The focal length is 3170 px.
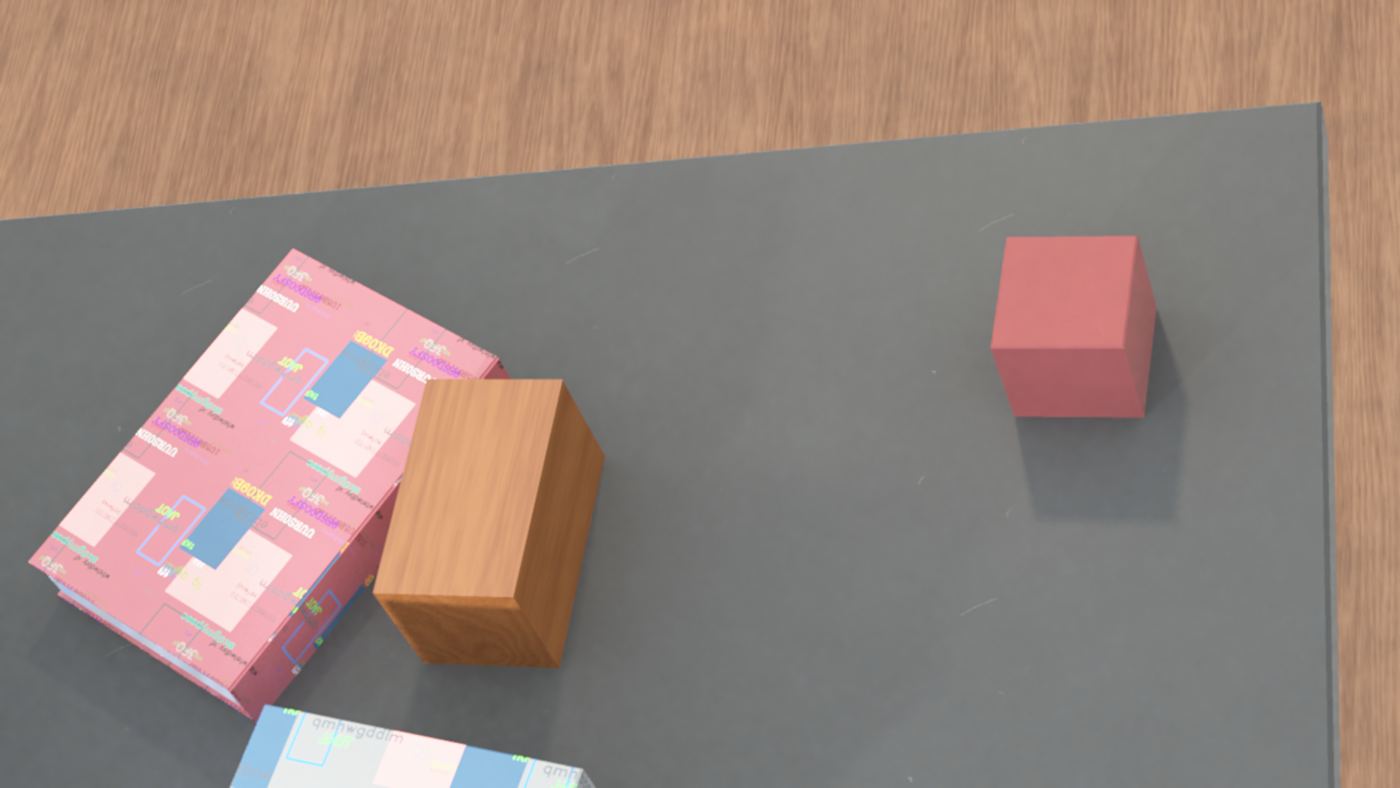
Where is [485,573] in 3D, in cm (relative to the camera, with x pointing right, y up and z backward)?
(-8.2, -6.8, -120.8)

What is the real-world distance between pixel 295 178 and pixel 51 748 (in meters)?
1.208

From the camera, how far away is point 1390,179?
2189 millimetres

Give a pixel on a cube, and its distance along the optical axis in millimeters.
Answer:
(1074, 326), 1206 millimeters

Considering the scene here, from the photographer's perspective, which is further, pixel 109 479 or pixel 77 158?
pixel 77 158

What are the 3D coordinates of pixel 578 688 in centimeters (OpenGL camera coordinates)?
(-4.7, -11.5, -124.0)

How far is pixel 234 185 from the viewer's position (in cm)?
246.9

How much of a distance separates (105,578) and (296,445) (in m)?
0.094

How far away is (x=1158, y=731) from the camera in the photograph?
116.4 centimetres

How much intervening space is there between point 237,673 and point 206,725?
0.127 ft

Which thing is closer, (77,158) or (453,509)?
(453,509)

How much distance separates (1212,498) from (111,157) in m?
1.486

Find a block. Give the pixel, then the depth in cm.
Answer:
[491, 523], 122.0 cm

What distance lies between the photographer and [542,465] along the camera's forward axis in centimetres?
122.8

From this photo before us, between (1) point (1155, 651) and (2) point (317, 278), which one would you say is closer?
(1) point (1155, 651)

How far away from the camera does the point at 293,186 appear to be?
245.2 cm

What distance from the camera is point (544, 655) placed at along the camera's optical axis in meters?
1.239

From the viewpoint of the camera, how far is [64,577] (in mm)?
1298

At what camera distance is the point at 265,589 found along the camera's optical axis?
126.8 centimetres
